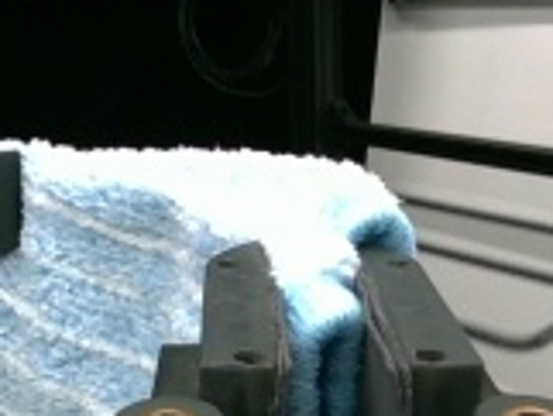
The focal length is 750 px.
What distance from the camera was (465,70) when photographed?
5.078 feet

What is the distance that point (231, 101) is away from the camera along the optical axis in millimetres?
1550

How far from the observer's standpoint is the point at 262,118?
5.296ft

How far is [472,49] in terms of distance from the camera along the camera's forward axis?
1527mm

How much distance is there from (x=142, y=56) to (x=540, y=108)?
0.756 m

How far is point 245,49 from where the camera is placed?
153.6 centimetres

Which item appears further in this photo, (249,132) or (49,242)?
(249,132)

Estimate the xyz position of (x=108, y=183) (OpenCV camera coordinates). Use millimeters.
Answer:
(-37, -5, 165)

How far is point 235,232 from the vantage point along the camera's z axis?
0.404 feet

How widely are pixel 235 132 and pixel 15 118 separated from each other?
0.480 metres

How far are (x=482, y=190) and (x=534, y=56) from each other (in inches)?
11.61

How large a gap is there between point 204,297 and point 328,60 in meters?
1.388

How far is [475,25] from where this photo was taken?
151.4 cm

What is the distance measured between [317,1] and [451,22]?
1.033ft

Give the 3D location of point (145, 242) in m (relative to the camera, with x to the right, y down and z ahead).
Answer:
(-0.028, 0.007, 0.159)

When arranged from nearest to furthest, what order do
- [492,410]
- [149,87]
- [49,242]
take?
[492,410]
[49,242]
[149,87]

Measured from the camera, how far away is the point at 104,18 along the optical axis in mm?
1320

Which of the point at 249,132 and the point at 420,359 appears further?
the point at 249,132

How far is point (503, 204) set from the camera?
61.43 inches

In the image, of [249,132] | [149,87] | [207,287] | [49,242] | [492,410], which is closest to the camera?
[492,410]

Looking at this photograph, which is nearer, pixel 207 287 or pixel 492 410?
pixel 492 410

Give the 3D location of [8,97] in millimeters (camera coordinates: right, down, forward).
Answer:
(-445, -182, 1231)

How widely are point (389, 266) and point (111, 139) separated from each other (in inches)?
52.17
